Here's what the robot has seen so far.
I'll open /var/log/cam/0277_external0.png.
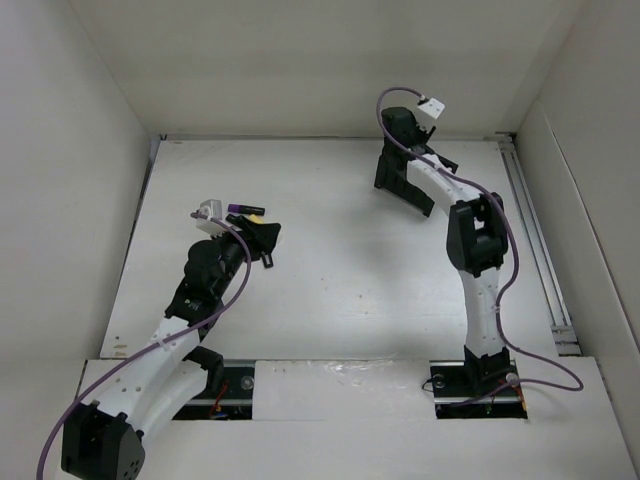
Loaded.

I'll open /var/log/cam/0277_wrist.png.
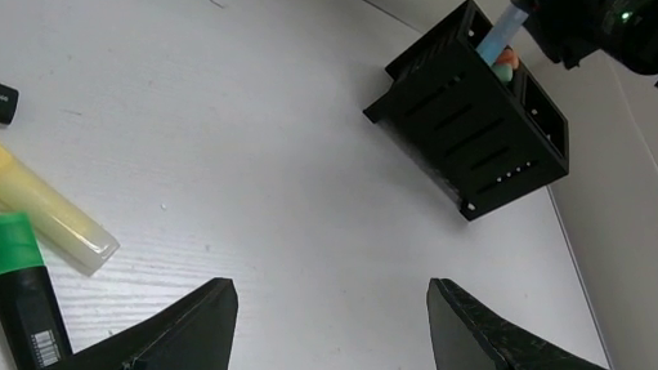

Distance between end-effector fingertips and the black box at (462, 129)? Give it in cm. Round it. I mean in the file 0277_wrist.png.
41 centimetres
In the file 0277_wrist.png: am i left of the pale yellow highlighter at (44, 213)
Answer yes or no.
no
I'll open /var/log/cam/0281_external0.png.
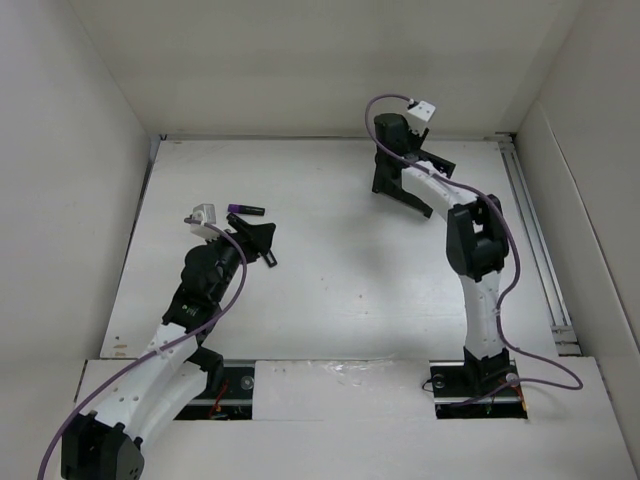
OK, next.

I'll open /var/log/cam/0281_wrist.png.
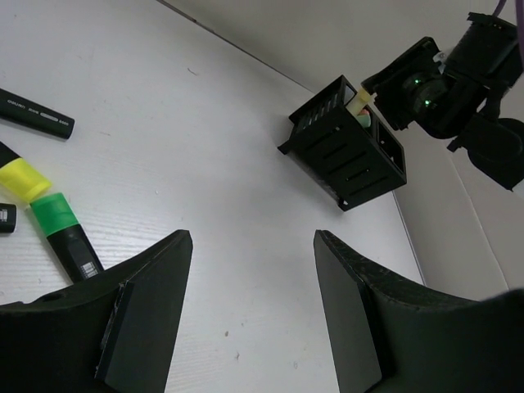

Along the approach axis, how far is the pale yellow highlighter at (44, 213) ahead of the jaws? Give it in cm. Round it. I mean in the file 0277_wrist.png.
10 centimetres
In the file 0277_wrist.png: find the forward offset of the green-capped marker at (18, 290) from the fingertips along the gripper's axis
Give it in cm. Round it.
6 centimetres
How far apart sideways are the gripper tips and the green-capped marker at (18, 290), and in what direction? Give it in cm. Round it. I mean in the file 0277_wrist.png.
left by 16 centimetres
